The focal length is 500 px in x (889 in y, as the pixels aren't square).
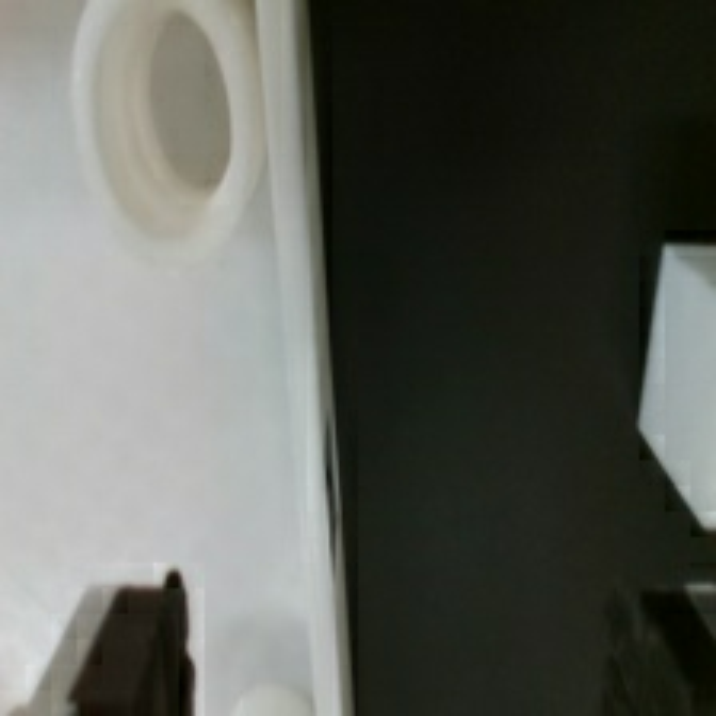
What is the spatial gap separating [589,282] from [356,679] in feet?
0.31

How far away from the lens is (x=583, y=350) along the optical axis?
13.5 centimetres

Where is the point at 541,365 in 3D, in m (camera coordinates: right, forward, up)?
(0.048, 0.136, -0.002)

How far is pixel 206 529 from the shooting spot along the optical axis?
140mm

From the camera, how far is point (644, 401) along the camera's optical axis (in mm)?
139

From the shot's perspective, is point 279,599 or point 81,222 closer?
point 81,222

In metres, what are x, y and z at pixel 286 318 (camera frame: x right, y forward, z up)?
(-0.019, 0.127, 0.005)

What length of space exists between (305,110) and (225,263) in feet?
0.10

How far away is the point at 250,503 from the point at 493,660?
0.260 ft

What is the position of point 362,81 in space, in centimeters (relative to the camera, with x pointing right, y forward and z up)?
(0.0, 11.9, 3.6)

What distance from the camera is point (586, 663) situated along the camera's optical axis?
0.16 meters

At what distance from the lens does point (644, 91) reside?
0.398 ft

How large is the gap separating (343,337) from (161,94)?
5.4cm

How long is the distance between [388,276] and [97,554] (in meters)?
0.09

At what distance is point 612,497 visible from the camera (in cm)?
14.5

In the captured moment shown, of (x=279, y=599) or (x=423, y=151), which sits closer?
(x=423, y=151)

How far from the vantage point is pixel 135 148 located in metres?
0.12

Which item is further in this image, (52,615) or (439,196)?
(52,615)

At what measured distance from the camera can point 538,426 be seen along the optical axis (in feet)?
0.46

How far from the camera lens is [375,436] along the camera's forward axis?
0.14 meters

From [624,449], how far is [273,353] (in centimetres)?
9.8
